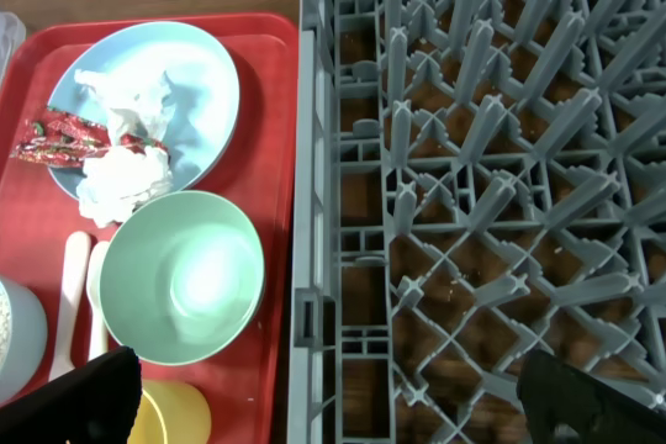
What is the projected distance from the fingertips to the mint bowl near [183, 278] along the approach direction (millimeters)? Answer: 197
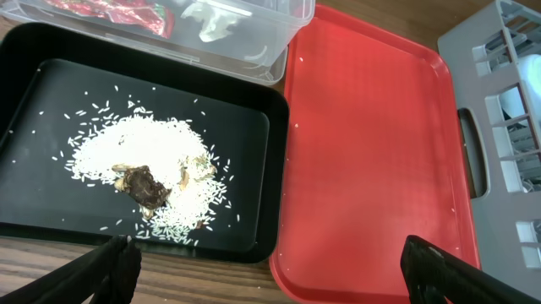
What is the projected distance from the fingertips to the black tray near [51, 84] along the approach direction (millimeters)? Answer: 200
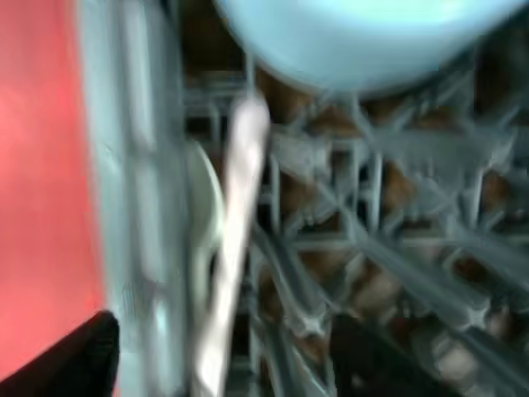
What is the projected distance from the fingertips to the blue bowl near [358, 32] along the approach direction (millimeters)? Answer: 41
